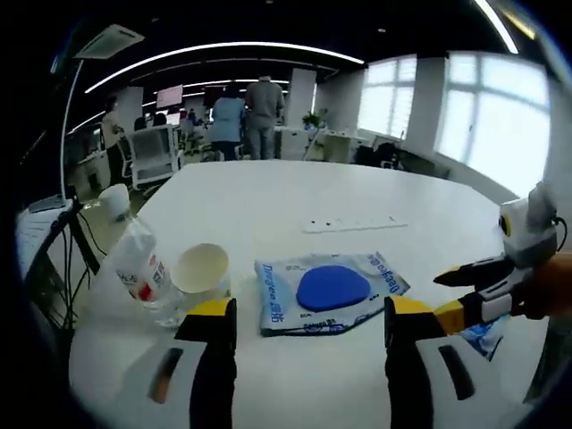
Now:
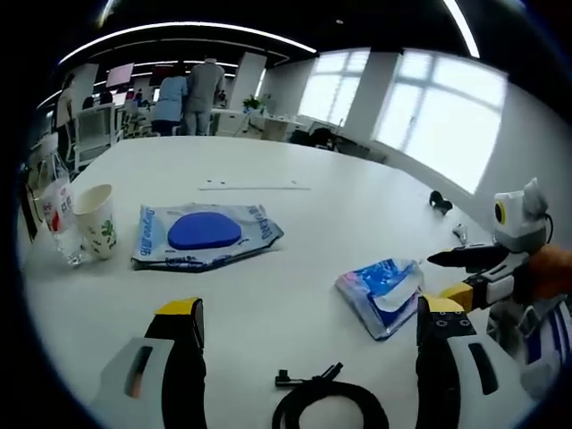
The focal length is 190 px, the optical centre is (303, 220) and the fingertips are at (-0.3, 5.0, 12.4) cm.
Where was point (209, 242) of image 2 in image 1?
[344, 302]
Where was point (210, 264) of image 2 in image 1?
[351, 325]
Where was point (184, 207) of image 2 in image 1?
[303, 260]
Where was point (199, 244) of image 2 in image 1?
[335, 305]
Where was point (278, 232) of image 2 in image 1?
[404, 285]
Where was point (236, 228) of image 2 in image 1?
[364, 282]
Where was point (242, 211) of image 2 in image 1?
[364, 262]
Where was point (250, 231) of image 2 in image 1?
[378, 285]
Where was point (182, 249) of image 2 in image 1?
[317, 311]
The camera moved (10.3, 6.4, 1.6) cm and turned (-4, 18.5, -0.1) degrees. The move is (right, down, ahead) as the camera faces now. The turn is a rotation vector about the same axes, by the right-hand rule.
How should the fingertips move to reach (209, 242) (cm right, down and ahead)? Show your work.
Match in image 1: (344, 302)
Lens distortion: too large to triangulate
Depth by eye ~ 23.3 cm
Right of the camera ~ -12.7 cm
Down from the camera ~ 2.9 cm
Offset = (right, down, depth) - fingertips = (-12.7, 2.9, 23.3) - (-0.3, 5.0, 12.4) = (-12.4, -2.1, 10.9) cm
If I closed now, would that point be between the fingertips? no
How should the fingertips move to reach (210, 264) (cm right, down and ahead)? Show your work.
Match in image 1: (351, 325)
Lens distortion: too large to triangulate
Depth by eye ~ 21.0 cm
Right of the camera ~ -11.5 cm
Down from the camera ~ 5.4 cm
Offset = (right, down, depth) - fingertips = (-11.5, 5.4, 21.0) - (-0.3, 5.0, 12.4) = (-11.2, 0.4, 8.6) cm
If I closed now, would that point be between the fingertips? no
